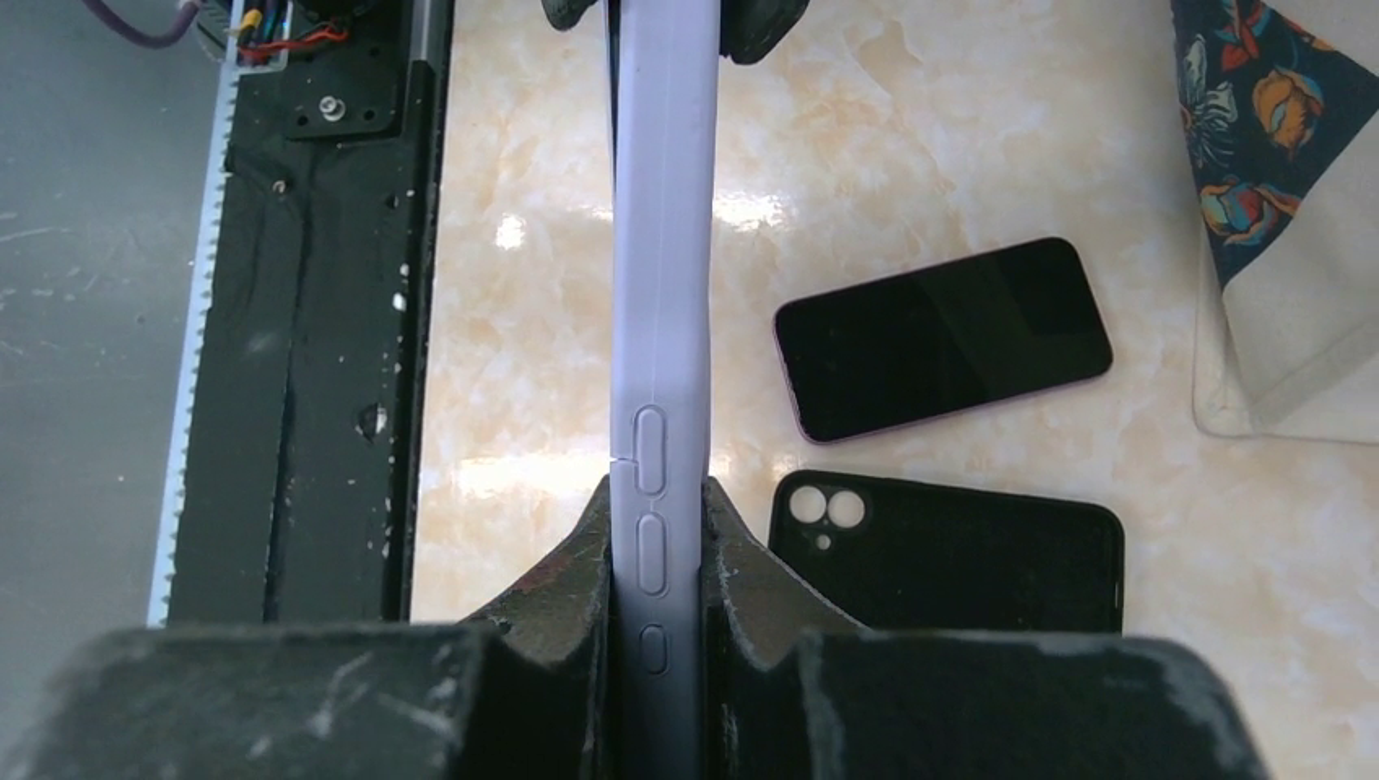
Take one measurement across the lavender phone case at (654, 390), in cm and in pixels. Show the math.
Actual size ≈ 1.2 cm
Edges: (612, 390), (709, 390)
Apparent size = 709 - 612 = 97 px
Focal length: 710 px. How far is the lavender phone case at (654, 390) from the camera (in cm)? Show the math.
Depth = focal length * actual size / apparent size = 710 * 1.2 / 97 = 8.8 cm
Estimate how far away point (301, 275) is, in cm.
38.3
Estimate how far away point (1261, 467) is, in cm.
30.7
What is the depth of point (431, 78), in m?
0.403
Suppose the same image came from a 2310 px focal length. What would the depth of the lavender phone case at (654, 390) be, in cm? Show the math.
Depth = focal length * actual size / apparent size = 2310 * 1.2 / 97 = 28.6 cm
